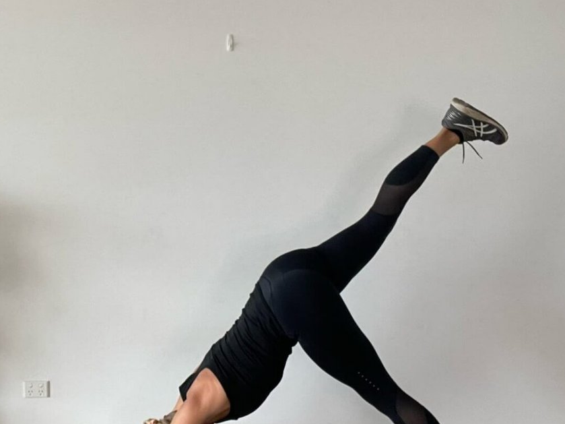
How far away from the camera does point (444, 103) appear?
3.27 meters

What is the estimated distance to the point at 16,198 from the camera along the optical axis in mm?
2996

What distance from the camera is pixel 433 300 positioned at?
10.7ft

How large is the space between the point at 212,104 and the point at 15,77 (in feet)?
3.16

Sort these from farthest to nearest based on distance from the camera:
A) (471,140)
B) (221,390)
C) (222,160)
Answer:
(222,160) → (471,140) → (221,390)

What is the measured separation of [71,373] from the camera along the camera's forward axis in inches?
119

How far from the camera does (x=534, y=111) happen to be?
11.0ft

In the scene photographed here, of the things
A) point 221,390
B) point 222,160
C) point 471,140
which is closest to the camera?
point 221,390

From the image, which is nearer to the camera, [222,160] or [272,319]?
[272,319]

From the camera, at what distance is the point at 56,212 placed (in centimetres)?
303

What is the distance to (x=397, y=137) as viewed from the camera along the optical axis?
3236mm

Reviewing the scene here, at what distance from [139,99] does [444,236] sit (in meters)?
1.63

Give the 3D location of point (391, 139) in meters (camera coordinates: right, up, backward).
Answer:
(0.52, 0.35, -3.23)

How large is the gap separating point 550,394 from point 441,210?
1053 millimetres

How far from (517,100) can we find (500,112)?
0.10m

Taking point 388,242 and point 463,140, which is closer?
point 463,140

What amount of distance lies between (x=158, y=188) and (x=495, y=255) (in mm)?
1683

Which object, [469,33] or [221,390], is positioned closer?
[221,390]

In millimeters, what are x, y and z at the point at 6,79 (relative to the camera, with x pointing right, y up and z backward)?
(-1338, 645, -2990)

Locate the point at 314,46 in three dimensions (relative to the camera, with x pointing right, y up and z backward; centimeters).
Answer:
(15, 80, -319)

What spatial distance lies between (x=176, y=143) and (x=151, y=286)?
708 millimetres

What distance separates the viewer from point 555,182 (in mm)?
3367

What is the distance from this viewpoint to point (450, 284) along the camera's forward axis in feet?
10.8
